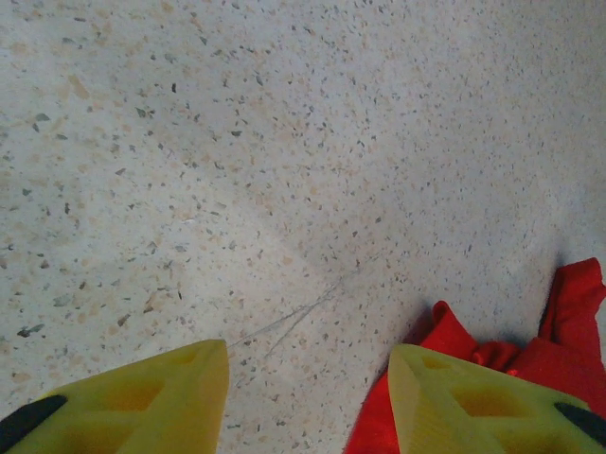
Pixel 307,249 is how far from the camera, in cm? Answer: roughly 17.3 centimetres
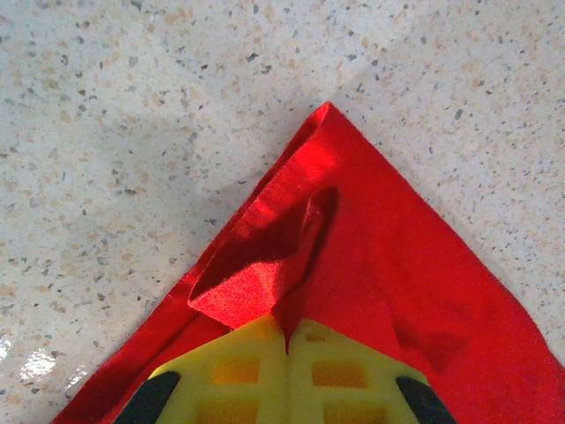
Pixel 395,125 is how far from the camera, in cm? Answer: roughly 14.9 centimetres
